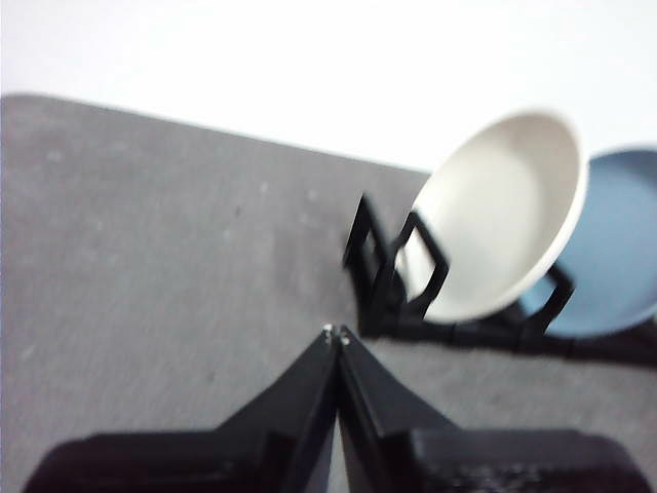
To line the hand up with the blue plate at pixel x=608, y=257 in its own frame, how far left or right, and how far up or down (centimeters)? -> right: 25.4 cm / down: 9.0 cm
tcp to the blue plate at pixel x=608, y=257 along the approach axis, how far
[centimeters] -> 29.2 cm
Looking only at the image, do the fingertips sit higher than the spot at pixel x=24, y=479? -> yes
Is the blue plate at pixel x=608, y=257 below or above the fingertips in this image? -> above
